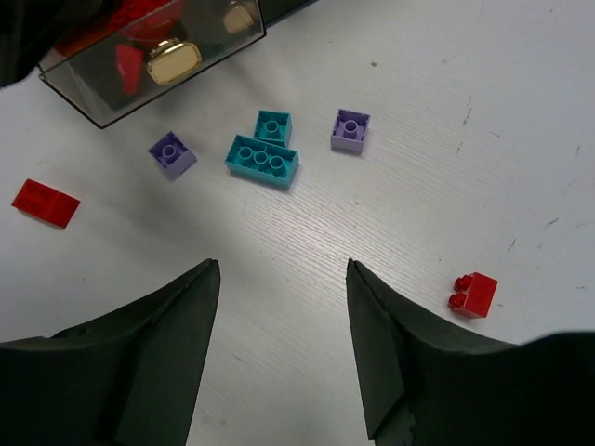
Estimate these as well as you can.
Hauling the red two-by-four studded plastic brick at pixel (38, 200) over to the teal plastic brick at pixel (263, 162), which side of the red two-by-four studded plastic brick at pixel (38, 200) is the trailing side, right or left? Return JSON. Answer: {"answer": "left"}
If I widen the canvas only on the side where the lavender plastic brick at pixel (174, 157) lies relative to the gripper, do I extend the left or right edge? Return JSON. Answer: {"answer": "left"}
If the teal plastic brick at pixel (263, 162) and the red two-by-four studded plastic brick at pixel (38, 200) were swept rightward together in the camera's view, which of the teal plastic brick at pixel (263, 162) or the red two-by-four studded plastic brick at pixel (38, 200) would be at the back, liable to be bumped from behind? Return JSON. Answer: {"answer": "the red two-by-four studded plastic brick"}
